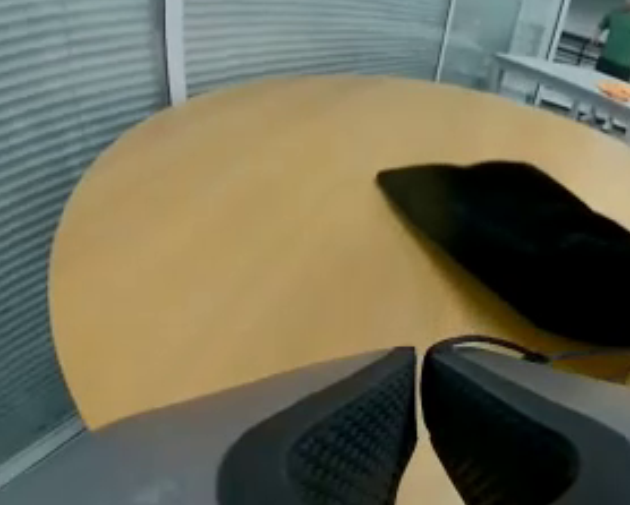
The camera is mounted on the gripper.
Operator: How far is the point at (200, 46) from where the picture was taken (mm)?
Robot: 593 mm
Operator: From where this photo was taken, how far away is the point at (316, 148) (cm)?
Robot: 43.9 cm
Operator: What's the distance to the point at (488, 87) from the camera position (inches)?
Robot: 67.7 in
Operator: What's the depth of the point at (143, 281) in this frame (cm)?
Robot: 26.4 cm
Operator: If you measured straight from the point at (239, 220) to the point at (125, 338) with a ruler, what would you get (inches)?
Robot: 5.5 in
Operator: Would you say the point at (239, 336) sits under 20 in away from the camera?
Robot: Yep
